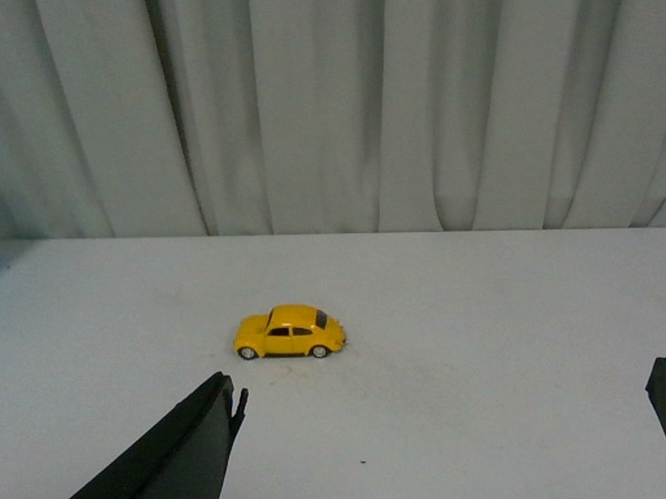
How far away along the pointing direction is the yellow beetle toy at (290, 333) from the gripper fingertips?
29.1 centimeters.
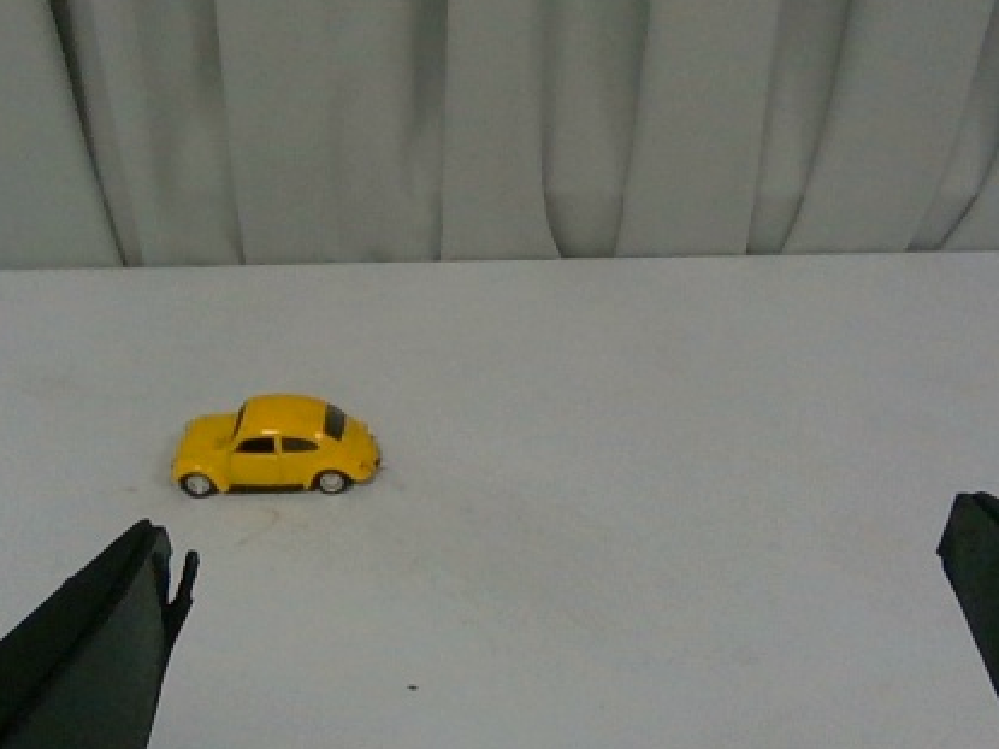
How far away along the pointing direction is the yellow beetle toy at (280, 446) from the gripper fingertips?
29.2 centimeters.
